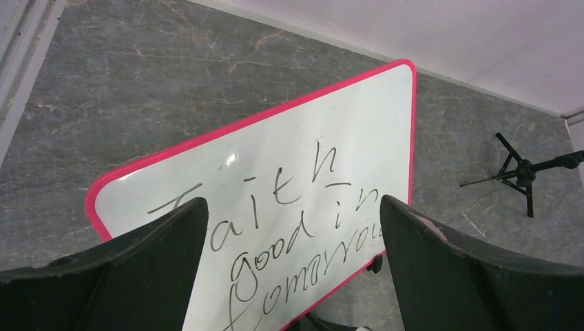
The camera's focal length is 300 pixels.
Between the whiteboard located at (344, 117) and pixel (134, 25), which is at greater depth?
pixel (134, 25)
How much further from the camera does pixel (389, 144) appear to be than pixel (266, 154)?
4.5 inches
Please report the distance between the lens and pixel (54, 72).
15.6 inches
